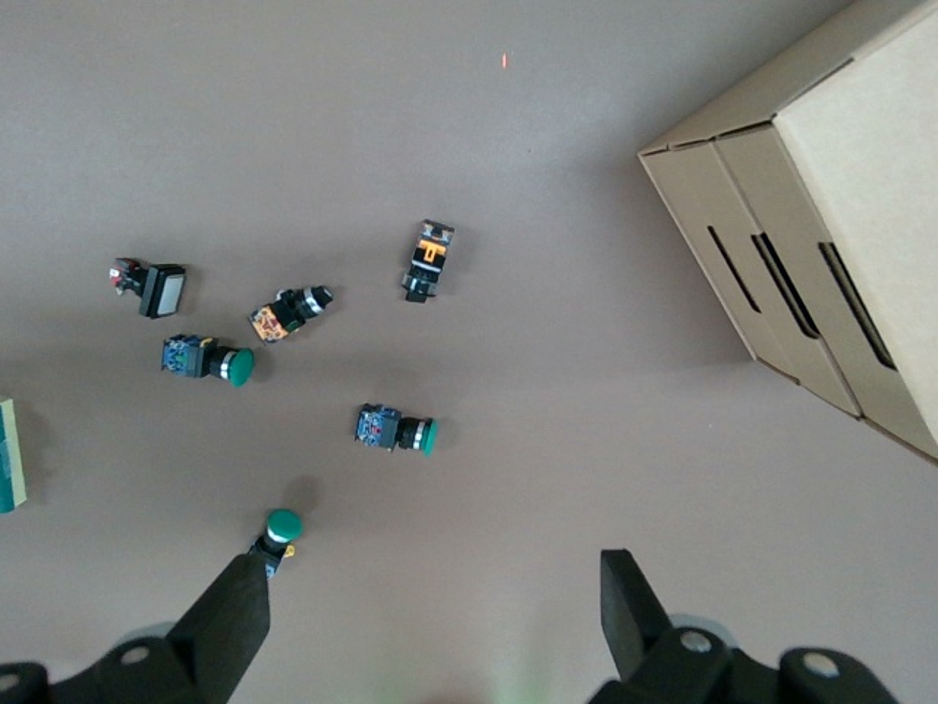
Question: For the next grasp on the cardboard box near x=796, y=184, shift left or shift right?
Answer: Right.

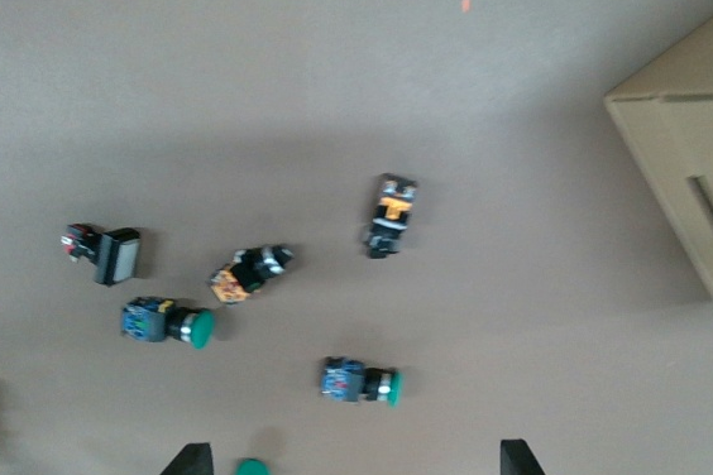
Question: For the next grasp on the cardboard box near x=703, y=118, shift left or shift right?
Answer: Right.

